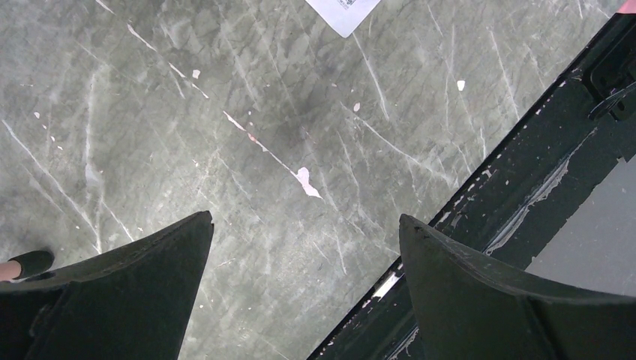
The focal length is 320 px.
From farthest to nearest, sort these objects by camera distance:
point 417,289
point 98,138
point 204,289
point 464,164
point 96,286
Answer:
point 464,164, point 204,289, point 98,138, point 417,289, point 96,286

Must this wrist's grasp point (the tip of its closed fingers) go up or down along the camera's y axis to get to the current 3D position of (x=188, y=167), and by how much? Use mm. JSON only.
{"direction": "up", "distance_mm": 30}

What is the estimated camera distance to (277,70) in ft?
0.924

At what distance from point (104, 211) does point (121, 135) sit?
0.067m

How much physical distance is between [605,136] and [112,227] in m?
0.497

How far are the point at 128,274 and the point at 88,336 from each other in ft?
0.056

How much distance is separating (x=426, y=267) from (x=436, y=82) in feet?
0.803

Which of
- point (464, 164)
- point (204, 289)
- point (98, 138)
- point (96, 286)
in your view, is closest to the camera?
point (96, 286)

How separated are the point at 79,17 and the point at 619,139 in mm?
527

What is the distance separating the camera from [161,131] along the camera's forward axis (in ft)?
0.896

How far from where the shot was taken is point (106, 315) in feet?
0.247

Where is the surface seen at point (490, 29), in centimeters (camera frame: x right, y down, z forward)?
(16.6, -14.7, 30.8)

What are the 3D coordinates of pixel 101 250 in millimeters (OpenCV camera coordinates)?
(-187, 59, 278)

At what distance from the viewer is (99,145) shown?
0.266 metres

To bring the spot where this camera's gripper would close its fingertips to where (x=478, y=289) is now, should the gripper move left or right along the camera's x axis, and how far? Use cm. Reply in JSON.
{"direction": "right", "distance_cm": 4.4}

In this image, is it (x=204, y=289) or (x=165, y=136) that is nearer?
(x=165, y=136)

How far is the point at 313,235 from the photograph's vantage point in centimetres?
30.8

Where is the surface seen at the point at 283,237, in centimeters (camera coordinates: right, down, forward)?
(-3.1, 5.2, 30.4)

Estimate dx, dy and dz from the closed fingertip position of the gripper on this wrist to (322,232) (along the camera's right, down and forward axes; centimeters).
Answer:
(1.1, 3.0, 16.0)

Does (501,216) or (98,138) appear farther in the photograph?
(501,216)

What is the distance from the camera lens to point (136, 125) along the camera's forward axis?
0.883ft

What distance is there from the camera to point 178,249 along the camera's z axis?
0.114 meters

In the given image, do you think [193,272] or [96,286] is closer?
[96,286]

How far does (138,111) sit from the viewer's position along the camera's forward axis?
268mm

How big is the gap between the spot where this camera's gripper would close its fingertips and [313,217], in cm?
15.8

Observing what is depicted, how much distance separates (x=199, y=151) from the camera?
11.04 inches
